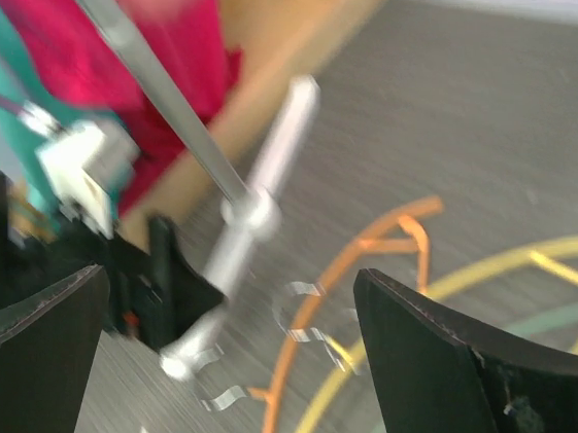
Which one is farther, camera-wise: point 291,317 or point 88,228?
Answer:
point 291,317
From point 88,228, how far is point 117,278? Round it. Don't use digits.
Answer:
four centimetres
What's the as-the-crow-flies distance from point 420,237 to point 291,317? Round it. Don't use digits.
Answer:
fourteen centimetres
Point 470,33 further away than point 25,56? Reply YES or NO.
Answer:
YES
